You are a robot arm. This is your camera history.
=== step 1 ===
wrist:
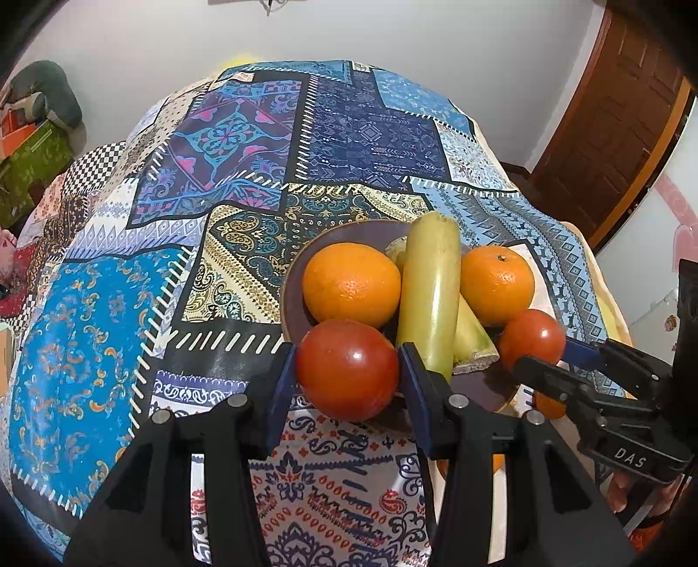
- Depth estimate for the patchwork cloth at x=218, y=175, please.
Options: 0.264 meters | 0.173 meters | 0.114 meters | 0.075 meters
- 0.264 meters
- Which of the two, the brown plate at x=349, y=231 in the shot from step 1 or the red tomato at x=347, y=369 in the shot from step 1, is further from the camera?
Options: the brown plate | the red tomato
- the brown plate
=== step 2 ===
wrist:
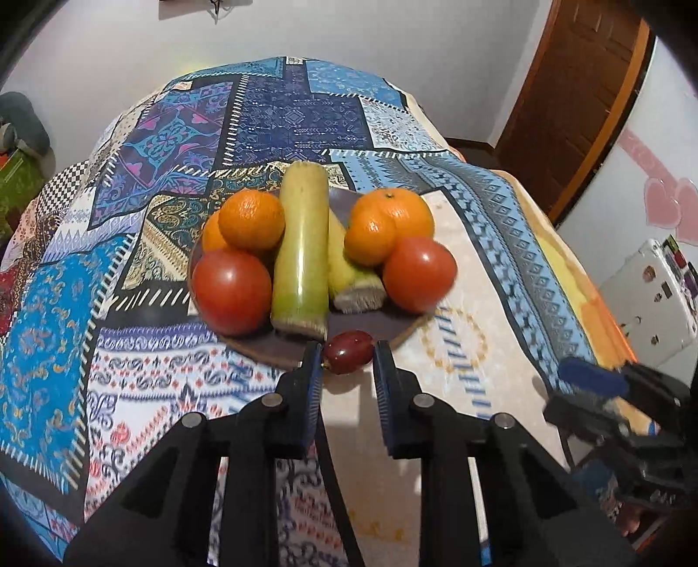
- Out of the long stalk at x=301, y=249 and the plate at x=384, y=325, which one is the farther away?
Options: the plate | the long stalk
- the plate
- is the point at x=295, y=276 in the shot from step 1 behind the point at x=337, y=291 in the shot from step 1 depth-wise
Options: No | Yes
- Yes
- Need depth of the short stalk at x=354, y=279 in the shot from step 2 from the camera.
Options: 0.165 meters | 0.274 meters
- 0.165 meters
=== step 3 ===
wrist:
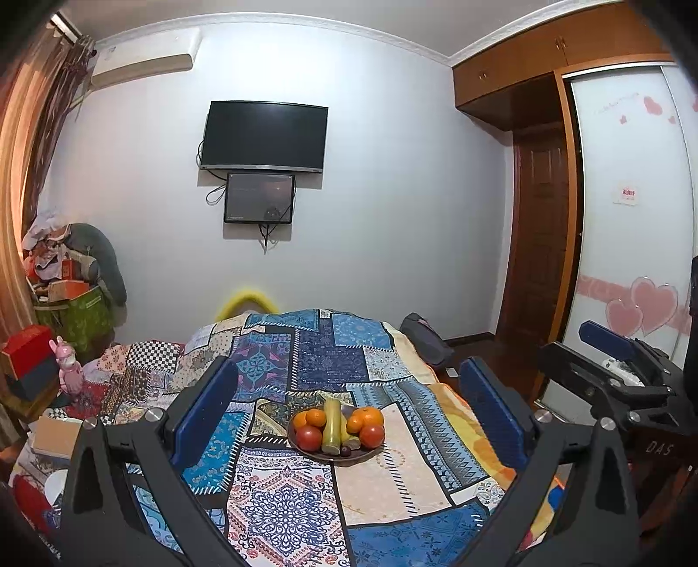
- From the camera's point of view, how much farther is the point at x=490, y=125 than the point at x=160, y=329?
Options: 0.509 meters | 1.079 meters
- 0.509 meters
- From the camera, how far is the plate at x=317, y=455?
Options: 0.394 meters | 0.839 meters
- 0.394 meters
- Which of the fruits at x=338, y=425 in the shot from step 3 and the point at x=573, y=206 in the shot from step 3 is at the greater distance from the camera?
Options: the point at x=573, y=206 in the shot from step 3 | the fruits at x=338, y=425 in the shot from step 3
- the point at x=573, y=206 in the shot from step 3
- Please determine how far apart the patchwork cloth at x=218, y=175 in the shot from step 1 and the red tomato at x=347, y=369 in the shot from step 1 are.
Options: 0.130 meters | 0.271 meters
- 0.271 meters
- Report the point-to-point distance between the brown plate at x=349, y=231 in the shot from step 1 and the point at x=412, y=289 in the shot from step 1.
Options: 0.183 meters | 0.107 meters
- 0.107 meters
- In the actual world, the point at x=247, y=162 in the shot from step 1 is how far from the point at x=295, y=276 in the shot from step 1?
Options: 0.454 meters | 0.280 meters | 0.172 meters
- 0.172 meters
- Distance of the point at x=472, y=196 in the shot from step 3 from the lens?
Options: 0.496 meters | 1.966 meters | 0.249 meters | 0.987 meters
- 1.966 meters
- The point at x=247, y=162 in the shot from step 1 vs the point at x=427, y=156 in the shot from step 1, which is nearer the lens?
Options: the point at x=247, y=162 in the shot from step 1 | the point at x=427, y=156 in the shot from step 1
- the point at x=247, y=162 in the shot from step 1
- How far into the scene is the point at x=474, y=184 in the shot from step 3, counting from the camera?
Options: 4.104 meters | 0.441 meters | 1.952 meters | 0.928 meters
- 1.952 meters
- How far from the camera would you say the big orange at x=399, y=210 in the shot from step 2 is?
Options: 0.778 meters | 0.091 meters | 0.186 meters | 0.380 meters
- 0.186 meters
